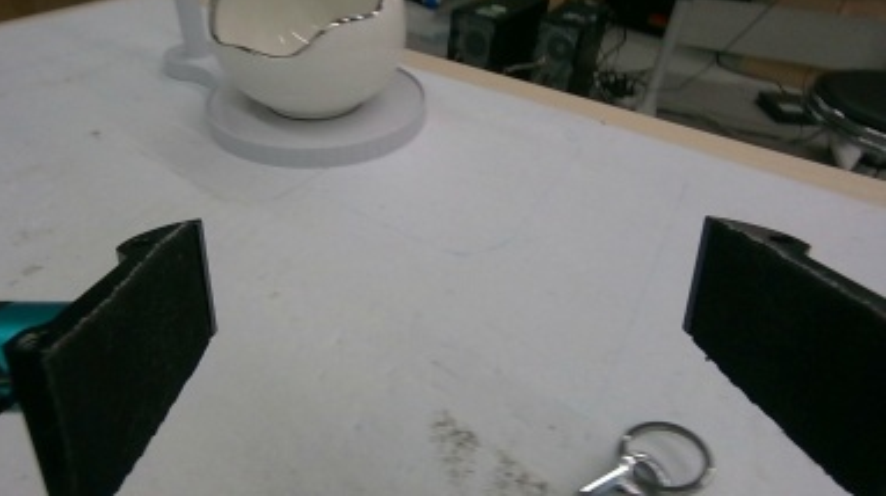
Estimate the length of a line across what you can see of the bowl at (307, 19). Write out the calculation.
Real span ≈ 12.4 cm
Edge pixels: (215, 49), (405, 16)
Apparent span = sqrt((405 - 215)^2 + (49 - 16)^2) = 193 px
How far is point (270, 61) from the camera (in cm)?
30.3
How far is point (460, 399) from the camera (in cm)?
20.3
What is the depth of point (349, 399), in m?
0.202
